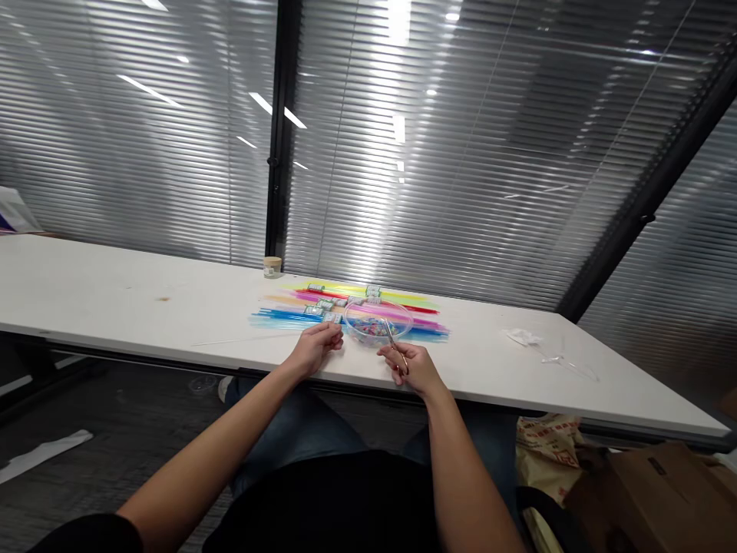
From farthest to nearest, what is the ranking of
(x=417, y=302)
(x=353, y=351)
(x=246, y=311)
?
(x=417, y=302) → (x=246, y=311) → (x=353, y=351)

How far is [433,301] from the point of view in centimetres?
73.0

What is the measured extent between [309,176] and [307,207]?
13.5 cm

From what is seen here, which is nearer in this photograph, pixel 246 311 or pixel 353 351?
pixel 353 351

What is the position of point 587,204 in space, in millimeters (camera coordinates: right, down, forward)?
(699, -303, 736)

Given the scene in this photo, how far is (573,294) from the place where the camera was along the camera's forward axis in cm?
87.6

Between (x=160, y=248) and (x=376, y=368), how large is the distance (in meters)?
1.07

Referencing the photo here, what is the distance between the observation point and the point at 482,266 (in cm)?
86.9

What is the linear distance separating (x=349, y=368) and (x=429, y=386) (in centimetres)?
14.0

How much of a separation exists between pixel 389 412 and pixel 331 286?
2.846ft

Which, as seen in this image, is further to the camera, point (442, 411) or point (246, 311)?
point (246, 311)

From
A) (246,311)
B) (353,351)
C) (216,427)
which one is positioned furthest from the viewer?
(246,311)

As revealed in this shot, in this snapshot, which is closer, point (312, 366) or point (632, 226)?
point (312, 366)

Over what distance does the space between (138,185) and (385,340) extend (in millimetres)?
1088

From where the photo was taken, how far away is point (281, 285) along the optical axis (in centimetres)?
71.0

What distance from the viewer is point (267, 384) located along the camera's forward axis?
33.5 centimetres

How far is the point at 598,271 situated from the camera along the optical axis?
807 mm

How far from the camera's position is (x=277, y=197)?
794 millimetres

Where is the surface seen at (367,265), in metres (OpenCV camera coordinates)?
(-0.003, -0.056, 0.927)

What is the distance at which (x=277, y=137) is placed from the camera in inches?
27.52

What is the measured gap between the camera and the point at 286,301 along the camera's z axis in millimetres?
618

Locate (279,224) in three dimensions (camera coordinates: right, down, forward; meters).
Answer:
(-0.310, -0.240, 0.855)

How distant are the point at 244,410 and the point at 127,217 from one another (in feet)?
3.62
